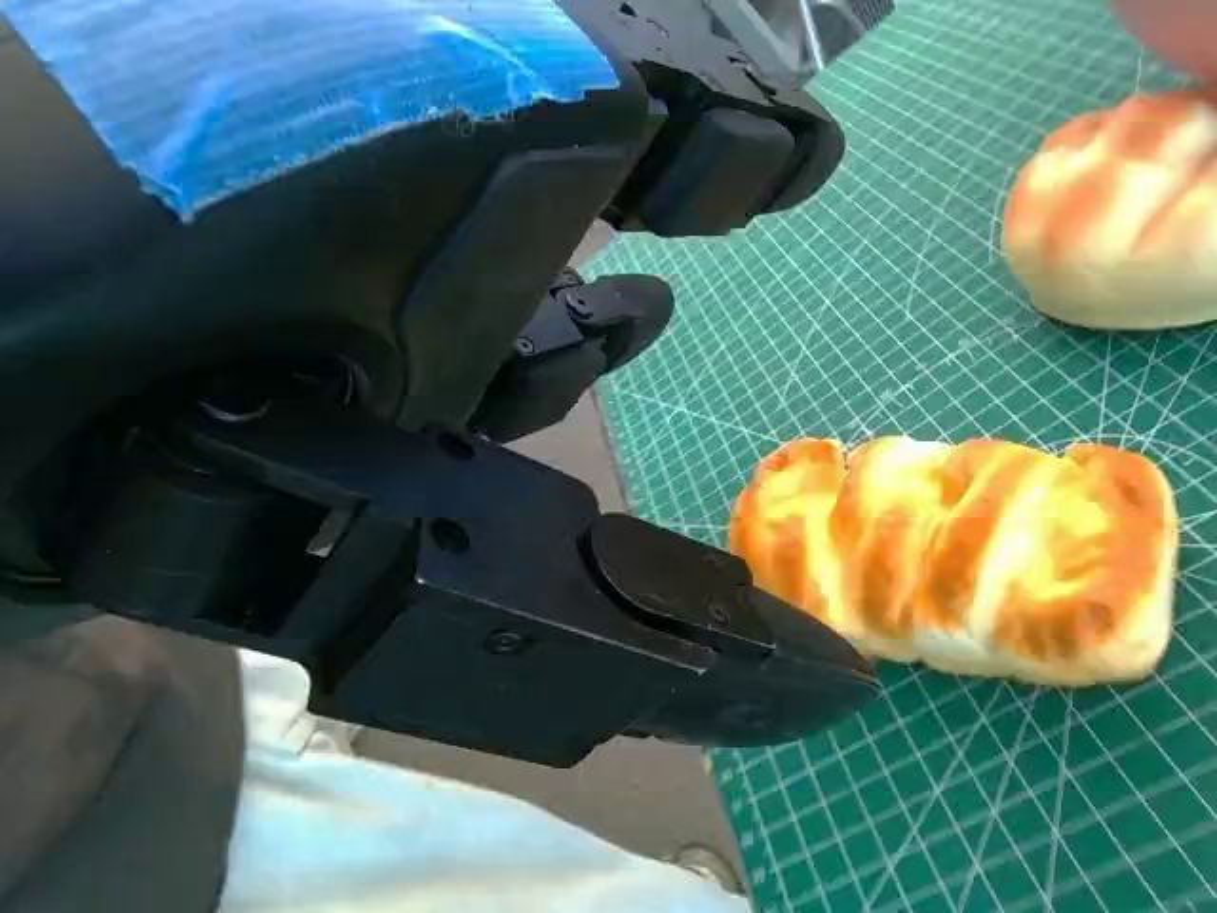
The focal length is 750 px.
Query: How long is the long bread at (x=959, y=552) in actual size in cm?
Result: 10.3 centimetres
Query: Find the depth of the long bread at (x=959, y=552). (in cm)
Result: 16.9 centimetres
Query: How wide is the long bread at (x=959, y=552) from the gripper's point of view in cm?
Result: 5.6 centimetres
